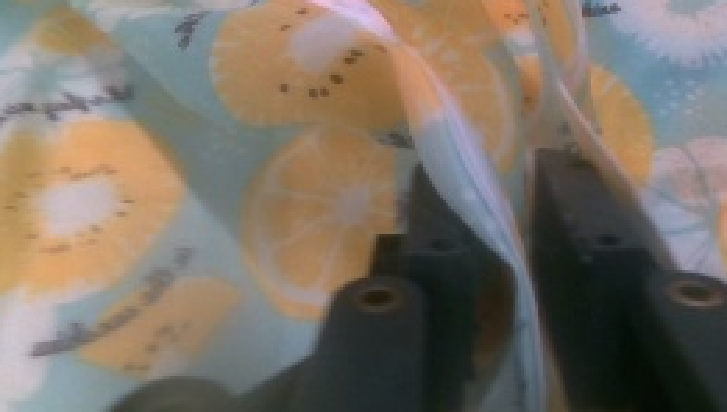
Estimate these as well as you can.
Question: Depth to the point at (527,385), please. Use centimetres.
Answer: roughly 8.0 centimetres

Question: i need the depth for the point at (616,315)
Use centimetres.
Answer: roughly 7.2 centimetres

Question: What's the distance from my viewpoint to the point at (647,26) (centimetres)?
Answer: roughly 14.2 centimetres

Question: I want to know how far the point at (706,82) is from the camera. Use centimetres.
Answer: roughly 13.1 centimetres

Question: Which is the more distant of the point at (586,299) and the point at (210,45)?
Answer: the point at (210,45)

